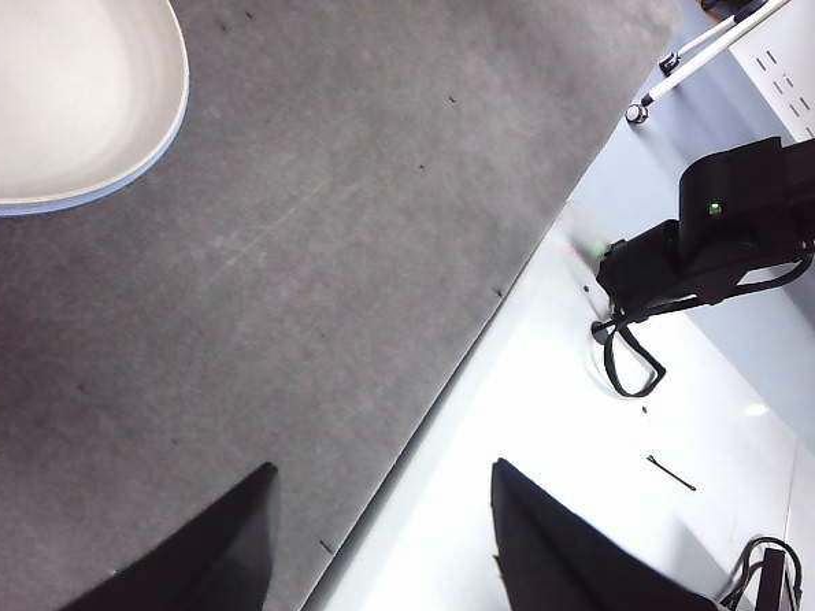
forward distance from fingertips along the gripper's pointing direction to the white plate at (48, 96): 20.8 centimetres
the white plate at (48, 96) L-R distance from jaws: left by 16.0 centimetres
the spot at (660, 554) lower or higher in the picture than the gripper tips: lower
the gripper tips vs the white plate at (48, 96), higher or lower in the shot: lower
